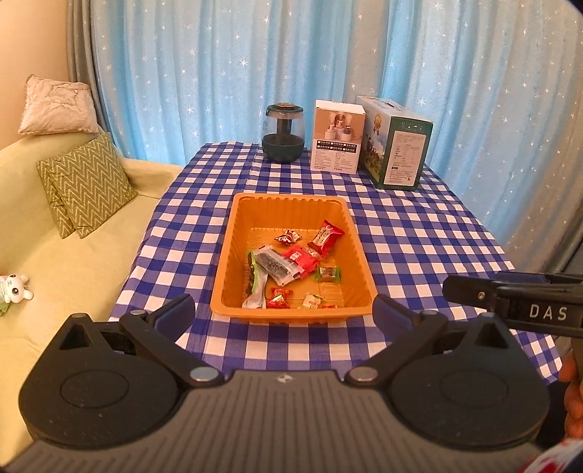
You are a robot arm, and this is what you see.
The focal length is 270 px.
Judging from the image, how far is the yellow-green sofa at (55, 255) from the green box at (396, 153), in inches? I get 51.3 inches.
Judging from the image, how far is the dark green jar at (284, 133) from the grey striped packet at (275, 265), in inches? I get 18.5 inches.
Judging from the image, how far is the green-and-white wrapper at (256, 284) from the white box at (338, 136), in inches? I get 18.9 inches.
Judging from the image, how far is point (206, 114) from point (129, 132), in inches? I get 20.1 inches.
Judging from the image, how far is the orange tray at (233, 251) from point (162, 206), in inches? I get 10.7 inches.
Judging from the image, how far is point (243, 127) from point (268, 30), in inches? I get 16.7 inches.
